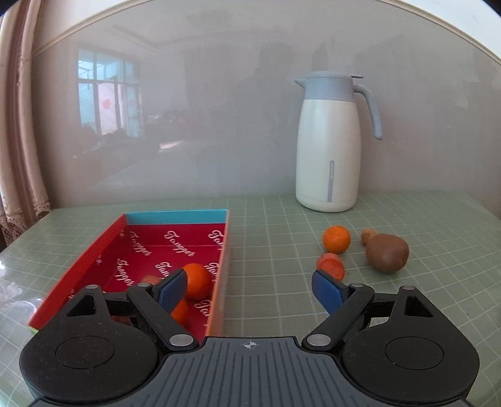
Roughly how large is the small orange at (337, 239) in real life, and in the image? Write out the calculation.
Actual span ≈ 3.7 cm
Opposite edges: (330, 226), (343, 251)
Span in pixels = sqrt((343 - 330)^2 + (251 - 226)^2) = 28 px
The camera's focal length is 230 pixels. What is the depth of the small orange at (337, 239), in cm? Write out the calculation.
Distance = focal length * actual span / span in pixels = 230 * 3.7 / 28 = 30.4 cm
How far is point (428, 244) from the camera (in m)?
0.296
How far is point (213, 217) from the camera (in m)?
0.315
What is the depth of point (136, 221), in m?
0.319
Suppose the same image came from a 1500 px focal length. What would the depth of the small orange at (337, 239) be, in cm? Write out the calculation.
Distance = focal length * actual span / span in pixels = 1500 * 3.7 / 28 = 198.2 cm
